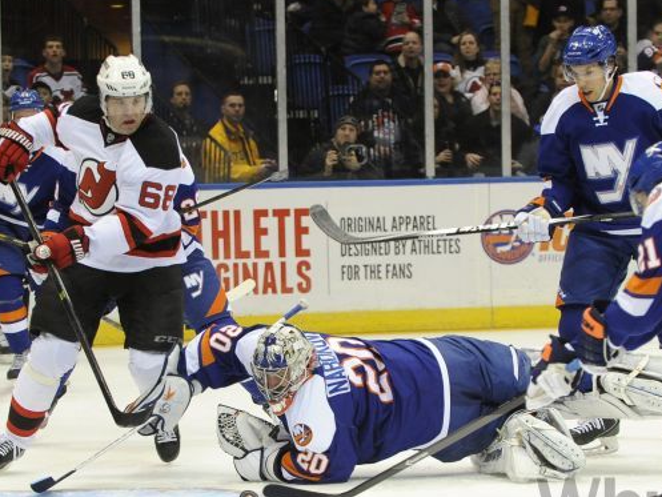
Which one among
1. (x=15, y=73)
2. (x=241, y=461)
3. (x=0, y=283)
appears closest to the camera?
(x=241, y=461)

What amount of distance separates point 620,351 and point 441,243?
7751 mm

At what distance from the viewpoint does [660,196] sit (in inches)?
242

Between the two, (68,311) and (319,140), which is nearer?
(68,311)

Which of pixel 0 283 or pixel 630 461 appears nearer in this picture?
pixel 630 461

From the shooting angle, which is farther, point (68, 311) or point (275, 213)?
point (275, 213)

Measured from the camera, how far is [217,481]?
7.85 m

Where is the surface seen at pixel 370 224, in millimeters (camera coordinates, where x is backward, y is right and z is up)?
(-14191, 206, 123)

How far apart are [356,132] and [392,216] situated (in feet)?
1.98

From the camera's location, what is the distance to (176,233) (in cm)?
829

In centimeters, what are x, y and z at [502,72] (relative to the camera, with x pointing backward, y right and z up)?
(-1483, 92, 95)

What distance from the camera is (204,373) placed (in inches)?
307

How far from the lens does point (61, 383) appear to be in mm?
9026

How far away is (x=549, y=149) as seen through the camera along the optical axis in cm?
901

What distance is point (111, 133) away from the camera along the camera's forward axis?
8.09 metres

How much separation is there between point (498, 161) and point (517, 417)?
720 cm

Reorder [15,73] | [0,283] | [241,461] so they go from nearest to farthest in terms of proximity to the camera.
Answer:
[241,461] < [0,283] < [15,73]

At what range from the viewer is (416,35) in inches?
583

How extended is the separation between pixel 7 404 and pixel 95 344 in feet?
9.99

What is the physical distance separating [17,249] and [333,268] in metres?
2.38

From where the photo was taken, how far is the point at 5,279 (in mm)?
12018

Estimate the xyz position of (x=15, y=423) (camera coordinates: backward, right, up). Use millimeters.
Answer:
(-8153, -932, -515)

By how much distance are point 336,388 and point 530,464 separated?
70 centimetres
